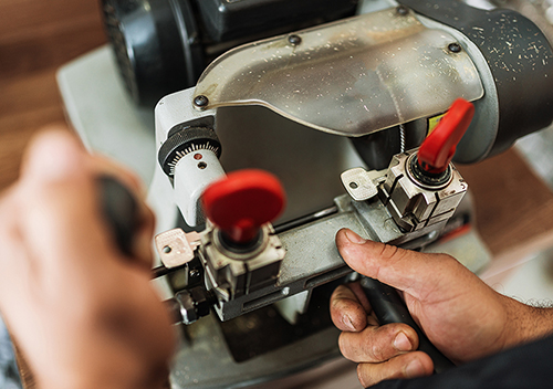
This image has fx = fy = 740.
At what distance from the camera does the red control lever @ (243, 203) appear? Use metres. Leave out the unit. 0.350
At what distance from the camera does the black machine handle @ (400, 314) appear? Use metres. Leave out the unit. 0.474
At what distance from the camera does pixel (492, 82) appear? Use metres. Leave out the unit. 0.477
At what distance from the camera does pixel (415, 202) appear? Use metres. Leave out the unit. 0.437
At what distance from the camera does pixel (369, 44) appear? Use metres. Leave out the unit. 0.493
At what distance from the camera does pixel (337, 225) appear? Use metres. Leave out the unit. 0.460
